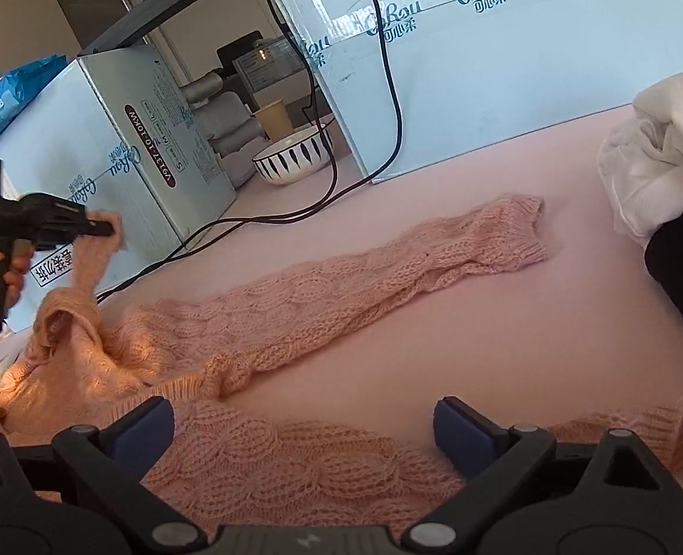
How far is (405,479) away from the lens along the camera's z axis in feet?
0.43

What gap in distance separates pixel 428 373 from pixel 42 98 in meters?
0.52

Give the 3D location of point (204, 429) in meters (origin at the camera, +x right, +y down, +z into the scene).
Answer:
(-0.061, 0.069, 0.185)

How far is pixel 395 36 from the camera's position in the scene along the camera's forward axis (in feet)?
1.12

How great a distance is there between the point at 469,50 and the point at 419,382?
0.997ft

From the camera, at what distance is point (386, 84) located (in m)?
0.37

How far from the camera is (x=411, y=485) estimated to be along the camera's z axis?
12.8cm

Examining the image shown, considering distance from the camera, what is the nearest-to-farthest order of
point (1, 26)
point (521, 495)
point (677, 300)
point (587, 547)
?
1. point (587, 547)
2. point (521, 495)
3. point (677, 300)
4. point (1, 26)

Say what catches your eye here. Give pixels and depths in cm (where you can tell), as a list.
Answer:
- pink counter (512,329): 18.0 cm
- fuzzy pink cable-knit sweater (305,306)

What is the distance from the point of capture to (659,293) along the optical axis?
0.503 ft

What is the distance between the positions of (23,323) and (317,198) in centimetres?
58.1

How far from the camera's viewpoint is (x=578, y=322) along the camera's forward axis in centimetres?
16.4

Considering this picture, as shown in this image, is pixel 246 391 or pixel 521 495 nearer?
pixel 521 495

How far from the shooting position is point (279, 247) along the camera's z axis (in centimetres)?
38.3

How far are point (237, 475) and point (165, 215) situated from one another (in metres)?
0.39

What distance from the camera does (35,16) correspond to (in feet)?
6.80

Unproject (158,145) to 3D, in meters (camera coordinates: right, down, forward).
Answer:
(-0.221, -0.165, 0.492)

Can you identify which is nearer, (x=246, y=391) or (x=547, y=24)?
(x=246, y=391)
